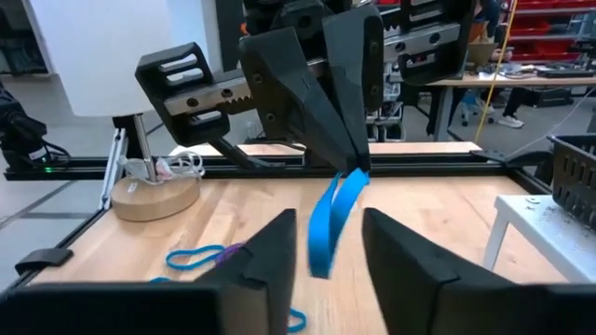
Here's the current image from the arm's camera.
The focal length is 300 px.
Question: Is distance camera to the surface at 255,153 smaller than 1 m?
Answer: yes

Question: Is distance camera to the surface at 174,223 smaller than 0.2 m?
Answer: no

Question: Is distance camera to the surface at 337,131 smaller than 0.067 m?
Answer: no

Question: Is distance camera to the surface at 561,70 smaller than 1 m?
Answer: no

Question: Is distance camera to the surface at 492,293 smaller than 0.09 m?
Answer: yes

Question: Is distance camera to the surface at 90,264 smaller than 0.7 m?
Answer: yes

